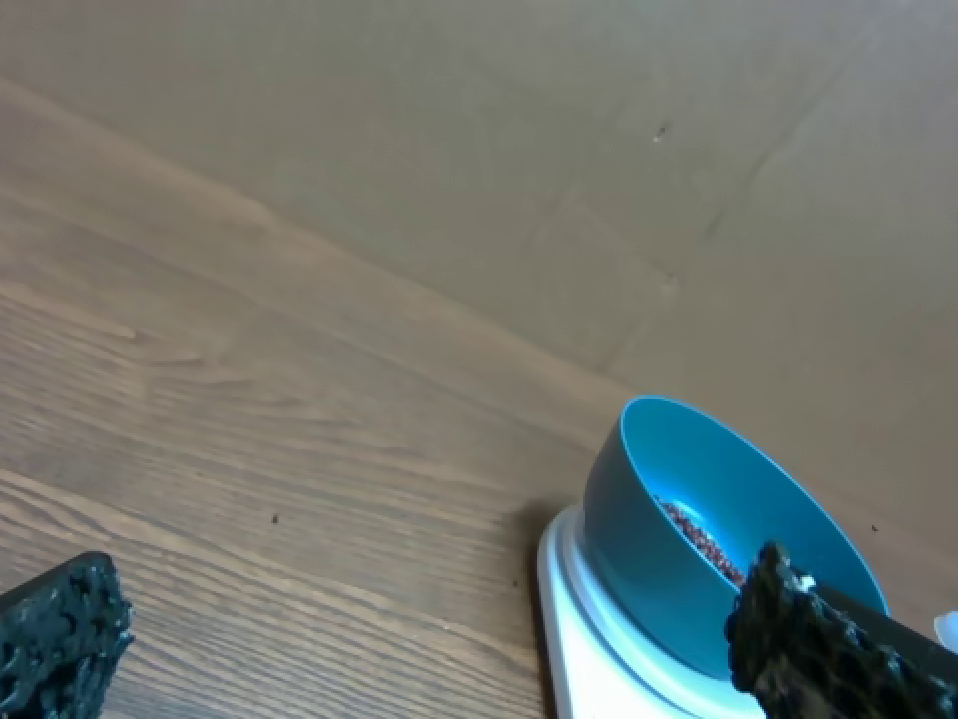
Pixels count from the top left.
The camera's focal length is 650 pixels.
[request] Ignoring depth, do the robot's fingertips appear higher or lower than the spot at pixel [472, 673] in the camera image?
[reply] higher
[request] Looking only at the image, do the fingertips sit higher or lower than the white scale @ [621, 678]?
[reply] higher
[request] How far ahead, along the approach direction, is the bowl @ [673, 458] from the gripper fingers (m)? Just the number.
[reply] 0.281
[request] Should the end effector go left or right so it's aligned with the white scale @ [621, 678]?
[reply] right
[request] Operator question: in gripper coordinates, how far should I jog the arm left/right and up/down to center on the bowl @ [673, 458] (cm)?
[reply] right: 15.0 and down: 17.1
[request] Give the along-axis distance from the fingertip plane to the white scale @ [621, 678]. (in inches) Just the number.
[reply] 5.6
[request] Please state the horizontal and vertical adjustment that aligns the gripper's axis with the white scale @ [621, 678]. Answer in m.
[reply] right: 0.087 and down: 0.204
